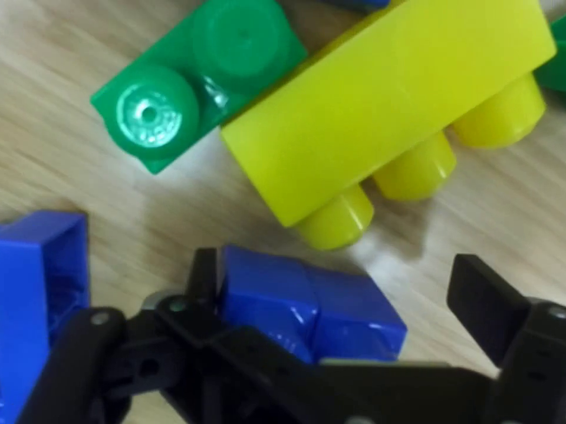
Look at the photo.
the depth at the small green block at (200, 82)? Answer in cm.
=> 13 cm.
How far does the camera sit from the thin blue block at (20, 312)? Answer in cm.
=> 14 cm.
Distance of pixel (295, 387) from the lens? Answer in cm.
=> 8 cm.
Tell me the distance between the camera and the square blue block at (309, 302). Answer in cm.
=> 14 cm.
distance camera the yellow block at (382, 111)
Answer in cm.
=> 13 cm.
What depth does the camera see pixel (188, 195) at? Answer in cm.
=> 16 cm.
